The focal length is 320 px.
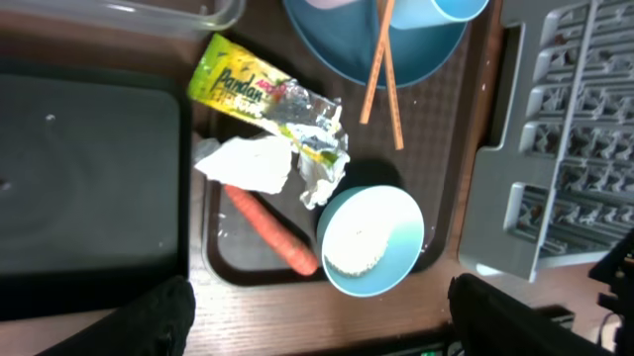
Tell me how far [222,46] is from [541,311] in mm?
643

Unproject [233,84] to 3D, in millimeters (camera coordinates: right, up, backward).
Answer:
(-72, 79, -267)

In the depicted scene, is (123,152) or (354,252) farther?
(354,252)

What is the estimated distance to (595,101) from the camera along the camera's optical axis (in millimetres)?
463

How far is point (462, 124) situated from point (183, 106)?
0.318 m

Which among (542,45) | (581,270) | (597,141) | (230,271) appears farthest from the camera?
(581,270)

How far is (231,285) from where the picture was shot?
31.4cm

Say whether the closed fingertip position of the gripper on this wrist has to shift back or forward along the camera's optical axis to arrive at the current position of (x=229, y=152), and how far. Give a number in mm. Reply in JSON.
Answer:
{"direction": "forward", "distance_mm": 164}

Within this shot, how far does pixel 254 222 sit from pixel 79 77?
0.600 feet

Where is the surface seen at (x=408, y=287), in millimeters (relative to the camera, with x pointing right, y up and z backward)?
(118, -144, -425)

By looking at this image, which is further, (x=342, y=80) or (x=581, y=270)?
(x=581, y=270)

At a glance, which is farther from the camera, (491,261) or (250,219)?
(491,261)

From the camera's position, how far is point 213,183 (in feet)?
0.989

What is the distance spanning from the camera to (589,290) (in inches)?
23.55

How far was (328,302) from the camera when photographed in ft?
1.251

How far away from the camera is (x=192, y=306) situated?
9.7 centimetres

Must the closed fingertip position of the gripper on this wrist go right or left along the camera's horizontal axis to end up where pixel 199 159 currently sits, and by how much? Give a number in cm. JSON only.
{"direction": "left", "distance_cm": 9.3}

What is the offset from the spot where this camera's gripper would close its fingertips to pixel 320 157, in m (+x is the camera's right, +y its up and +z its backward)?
(0.002, 0.049, -0.146)

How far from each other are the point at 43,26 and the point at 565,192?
0.647 m

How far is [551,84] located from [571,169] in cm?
21.2

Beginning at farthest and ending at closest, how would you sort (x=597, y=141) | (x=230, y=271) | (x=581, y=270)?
1. (x=581, y=270)
2. (x=597, y=141)
3. (x=230, y=271)

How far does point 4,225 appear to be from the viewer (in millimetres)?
250

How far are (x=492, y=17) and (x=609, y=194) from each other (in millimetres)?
372

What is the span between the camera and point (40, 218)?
0.843 feet

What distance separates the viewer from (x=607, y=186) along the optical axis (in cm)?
52.4

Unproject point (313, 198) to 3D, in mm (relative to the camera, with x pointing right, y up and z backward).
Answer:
(-5, -18, -290)

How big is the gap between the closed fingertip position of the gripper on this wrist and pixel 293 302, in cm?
29.1
